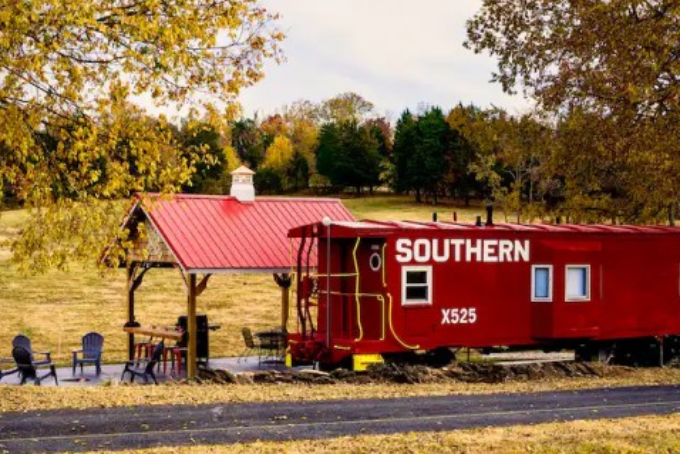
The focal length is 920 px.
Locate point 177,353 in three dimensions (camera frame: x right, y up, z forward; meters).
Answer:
(-4.30, -3.35, 24.47)

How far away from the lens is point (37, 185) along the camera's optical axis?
1516cm

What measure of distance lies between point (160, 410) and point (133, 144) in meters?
4.31

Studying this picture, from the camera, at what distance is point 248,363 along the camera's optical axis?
25.5 metres

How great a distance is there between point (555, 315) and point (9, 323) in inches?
946

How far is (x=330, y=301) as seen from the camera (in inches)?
815

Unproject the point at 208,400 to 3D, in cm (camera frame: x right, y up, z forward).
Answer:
(-213, -282, 1496)

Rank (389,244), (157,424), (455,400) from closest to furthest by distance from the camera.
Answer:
(157,424)
(455,400)
(389,244)

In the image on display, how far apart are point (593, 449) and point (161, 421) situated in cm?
596

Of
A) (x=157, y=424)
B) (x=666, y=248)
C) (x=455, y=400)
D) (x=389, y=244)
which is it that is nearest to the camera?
(x=157, y=424)

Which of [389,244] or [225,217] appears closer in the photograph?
[389,244]

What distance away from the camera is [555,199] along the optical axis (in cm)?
6003

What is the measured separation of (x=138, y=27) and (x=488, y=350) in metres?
12.2

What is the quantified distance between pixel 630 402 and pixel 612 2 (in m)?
10.8

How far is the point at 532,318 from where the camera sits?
21627mm

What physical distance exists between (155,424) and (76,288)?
36.7 metres

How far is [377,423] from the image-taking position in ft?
42.8

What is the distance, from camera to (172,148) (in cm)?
1576

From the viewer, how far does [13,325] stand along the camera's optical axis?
3678 cm

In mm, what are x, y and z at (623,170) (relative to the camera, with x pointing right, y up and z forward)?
(9326, 1873, 29999)

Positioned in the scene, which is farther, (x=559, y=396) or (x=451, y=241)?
(x=451, y=241)

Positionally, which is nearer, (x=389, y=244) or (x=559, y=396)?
(x=559, y=396)

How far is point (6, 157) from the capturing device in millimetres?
16256
